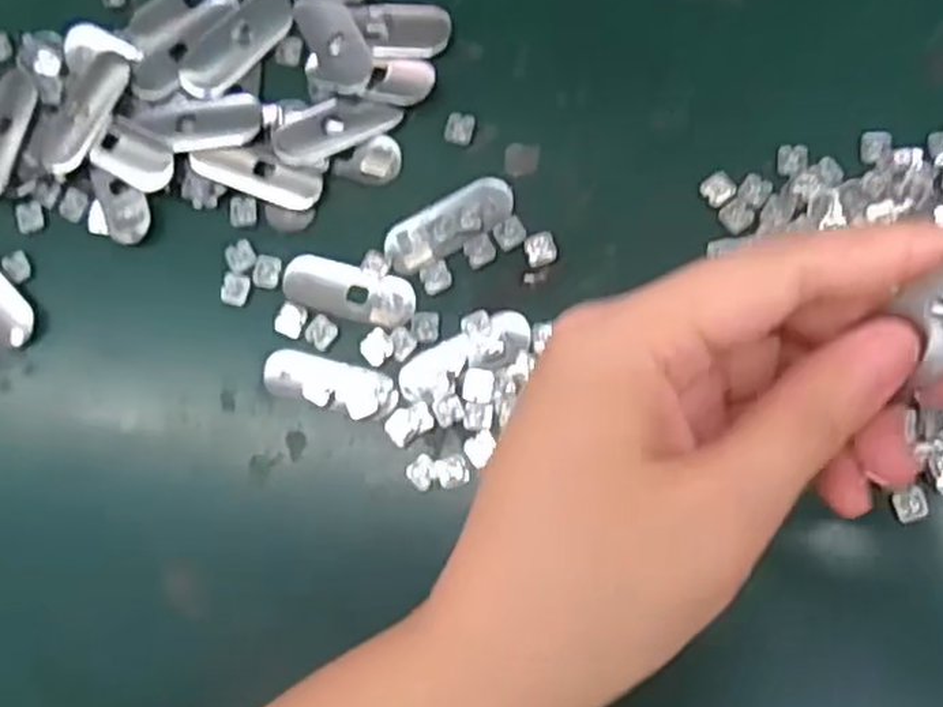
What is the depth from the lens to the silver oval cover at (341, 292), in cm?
31.9
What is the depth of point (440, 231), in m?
0.32
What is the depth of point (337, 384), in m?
0.32
